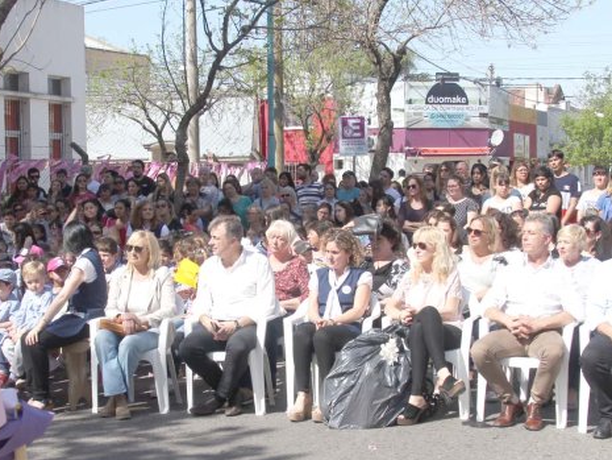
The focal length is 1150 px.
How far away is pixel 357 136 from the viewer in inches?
1120

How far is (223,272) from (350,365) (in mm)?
1468

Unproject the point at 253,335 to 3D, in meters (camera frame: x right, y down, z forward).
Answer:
(-0.41, 0.81, 8.86)

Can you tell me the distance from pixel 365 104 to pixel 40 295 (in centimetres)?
4638

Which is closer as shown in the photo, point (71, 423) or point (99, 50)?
point (71, 423)

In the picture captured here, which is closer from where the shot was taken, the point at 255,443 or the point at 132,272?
the point at 255,443

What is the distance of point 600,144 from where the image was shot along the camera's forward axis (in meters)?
80.5

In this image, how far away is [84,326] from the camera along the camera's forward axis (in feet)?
30.6

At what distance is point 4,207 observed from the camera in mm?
15073

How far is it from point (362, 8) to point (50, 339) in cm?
1507

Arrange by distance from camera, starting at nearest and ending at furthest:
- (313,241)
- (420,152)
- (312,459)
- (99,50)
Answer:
1. (312,459)
2. (313,241)
3. (99,50)
4. (420,152)

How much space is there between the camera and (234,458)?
7357mm

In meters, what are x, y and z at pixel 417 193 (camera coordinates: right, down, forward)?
(1.38, -0.45, 14.23)

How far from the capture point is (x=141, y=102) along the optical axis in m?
40.3

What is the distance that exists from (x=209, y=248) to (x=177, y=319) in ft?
6.23

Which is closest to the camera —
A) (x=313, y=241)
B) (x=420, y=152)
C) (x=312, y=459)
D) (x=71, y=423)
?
(x=312, y=459)

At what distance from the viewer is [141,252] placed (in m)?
9.36

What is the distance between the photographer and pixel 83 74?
27.6 m

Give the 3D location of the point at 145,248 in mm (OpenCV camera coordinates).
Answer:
(-1312, 150, 9369)

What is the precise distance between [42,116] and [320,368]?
18791 millimetres

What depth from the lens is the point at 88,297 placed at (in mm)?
9461

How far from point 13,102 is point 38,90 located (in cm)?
73
